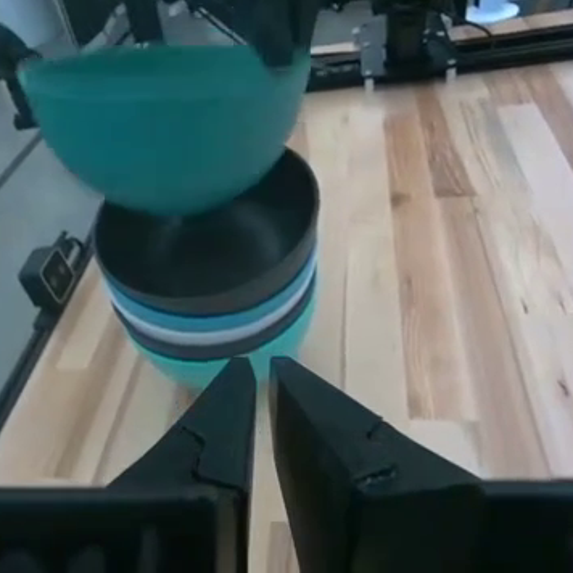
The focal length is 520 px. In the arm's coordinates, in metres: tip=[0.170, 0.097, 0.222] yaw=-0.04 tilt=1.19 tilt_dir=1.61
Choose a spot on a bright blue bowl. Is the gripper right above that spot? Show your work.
Bright blue bowl: pixel (187, 372)
Going straight down, the gripper lands: below the image
Offset right in the image ≈ -0.059 m
Offset up in the image ≈ 0.146 m
Image right, in the arm's axes = (cos(yaw), sin(yaw)) = (cos(-0.04), sin(-0.04)) = (0.999, -0.040)
Image up, in the arm's axes = (-sin(yaw), cos(yaw)) = (0.040, 0.999)
Move = offset right · image right + offset up · image up = -0.059 · (0.999, -0.040) + 0.146 · (0.040, 0.999) = (-0.053, 0.148) m
New position = tip + move = (0.170, 0.097) + (-0.053, 0.148) = (0.117, 0.245) m
Length of the move = √((-0.053)² + 0.148²) = 0.157 m
Lined up (within 0.02 m)? 0.157 ≥ 0.02, so no
